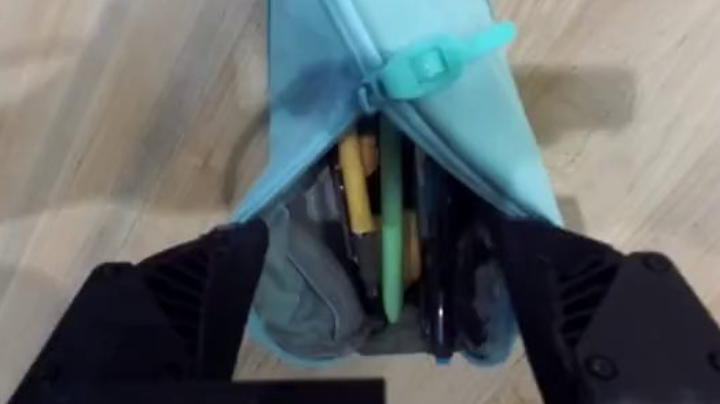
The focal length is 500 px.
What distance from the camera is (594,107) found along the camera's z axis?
0.797ft

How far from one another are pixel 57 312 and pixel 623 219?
34.1cm

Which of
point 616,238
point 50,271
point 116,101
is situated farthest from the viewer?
point 50,271

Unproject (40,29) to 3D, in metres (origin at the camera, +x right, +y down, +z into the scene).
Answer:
(-0.172, -0.093, 0.275)

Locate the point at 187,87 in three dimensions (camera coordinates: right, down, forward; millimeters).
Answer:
(-92, -62, 272)

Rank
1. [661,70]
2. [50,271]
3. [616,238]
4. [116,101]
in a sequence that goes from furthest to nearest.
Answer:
[50,271] > [116,101] > [616,238] > [661,70]

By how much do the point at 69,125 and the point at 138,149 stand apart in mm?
42

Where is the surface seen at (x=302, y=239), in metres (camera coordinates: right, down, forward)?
(-0.027, 0.018, 0.241)

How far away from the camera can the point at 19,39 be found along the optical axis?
279mm

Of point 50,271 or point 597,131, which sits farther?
point 50,271

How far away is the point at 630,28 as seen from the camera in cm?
23.1

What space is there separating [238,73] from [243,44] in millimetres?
15

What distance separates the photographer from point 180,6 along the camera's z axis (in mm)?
260

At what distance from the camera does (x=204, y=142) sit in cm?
27.9

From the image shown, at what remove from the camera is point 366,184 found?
0.237m

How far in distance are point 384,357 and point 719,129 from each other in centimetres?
21.3

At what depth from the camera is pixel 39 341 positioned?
33.4 centimetres

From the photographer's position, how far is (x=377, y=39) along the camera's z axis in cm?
18.7

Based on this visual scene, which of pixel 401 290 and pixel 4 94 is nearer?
pixel 401 290

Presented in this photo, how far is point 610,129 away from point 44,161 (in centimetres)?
31.2

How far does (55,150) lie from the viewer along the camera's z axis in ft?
0.965

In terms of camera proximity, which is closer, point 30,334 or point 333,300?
point 333,300

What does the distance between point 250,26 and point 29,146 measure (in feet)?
0.496
